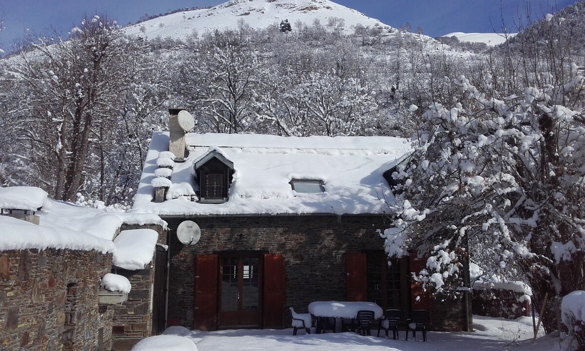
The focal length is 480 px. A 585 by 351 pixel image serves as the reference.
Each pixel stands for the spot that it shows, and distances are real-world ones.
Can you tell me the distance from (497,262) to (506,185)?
4.63 feet

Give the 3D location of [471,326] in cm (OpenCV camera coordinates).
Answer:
(463, 391, 1234)

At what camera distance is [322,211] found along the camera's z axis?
38.7ft

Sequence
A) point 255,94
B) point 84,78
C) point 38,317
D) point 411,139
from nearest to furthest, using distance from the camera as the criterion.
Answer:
point 38,317, point 411,139, point 84,78, point 255,94

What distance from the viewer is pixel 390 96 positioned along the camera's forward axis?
42844 mm

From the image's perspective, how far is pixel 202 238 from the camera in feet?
38.8

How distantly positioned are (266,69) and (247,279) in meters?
15.7

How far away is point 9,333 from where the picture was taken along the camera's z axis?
4102 millimetres

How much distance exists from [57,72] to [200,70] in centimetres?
711

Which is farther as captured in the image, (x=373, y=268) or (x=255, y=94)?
(x=255, y=94)

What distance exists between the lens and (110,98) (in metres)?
19.4

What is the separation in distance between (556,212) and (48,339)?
25.2ft

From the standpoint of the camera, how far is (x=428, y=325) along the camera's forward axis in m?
12.2

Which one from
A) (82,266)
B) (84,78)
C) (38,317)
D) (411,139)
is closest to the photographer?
(38,317)

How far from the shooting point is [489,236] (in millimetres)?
9406

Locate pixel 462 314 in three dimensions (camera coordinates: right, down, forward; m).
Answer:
(4.40, 3.59, 12.32)

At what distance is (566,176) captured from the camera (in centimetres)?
819

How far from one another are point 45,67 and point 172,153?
9.20 meters

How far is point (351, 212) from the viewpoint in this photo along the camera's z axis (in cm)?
1190

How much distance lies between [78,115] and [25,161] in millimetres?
3925

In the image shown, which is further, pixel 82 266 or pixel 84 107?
pixel 84 107

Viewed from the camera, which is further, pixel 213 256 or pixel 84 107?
pixel 84 107

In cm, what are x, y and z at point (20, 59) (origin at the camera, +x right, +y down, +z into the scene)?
(-1202, -512, 2108)
